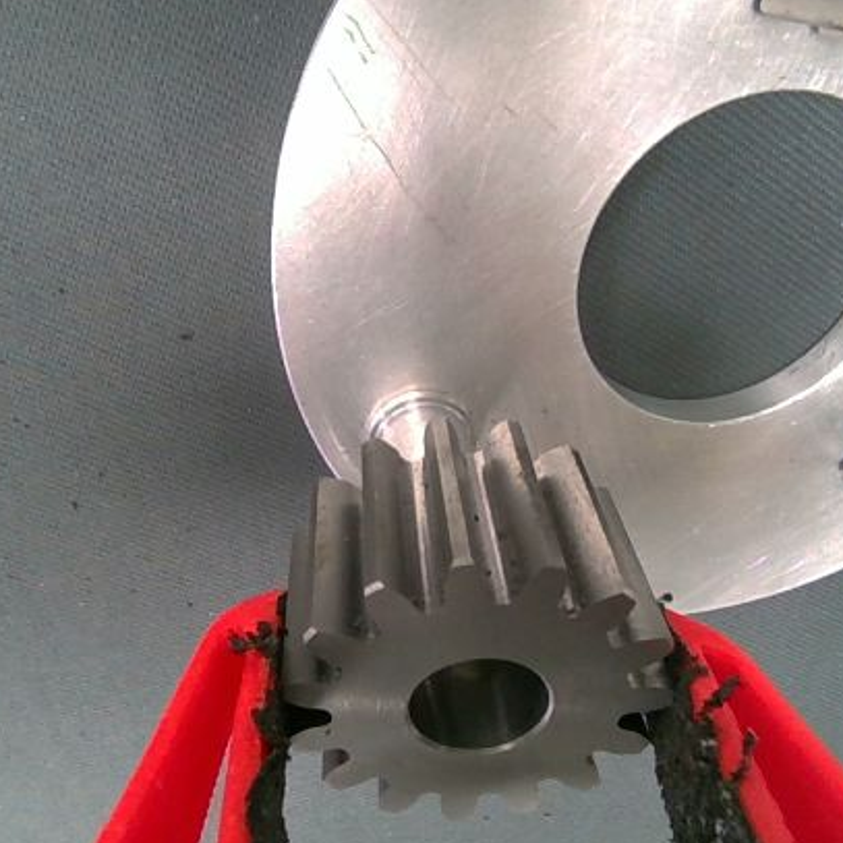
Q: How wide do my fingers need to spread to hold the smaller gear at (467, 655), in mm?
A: 39 mm
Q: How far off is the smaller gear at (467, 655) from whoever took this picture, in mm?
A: 81 mm
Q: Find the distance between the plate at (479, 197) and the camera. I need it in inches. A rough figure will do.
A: 4 in
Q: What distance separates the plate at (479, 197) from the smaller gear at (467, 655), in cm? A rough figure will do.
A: 6 cm
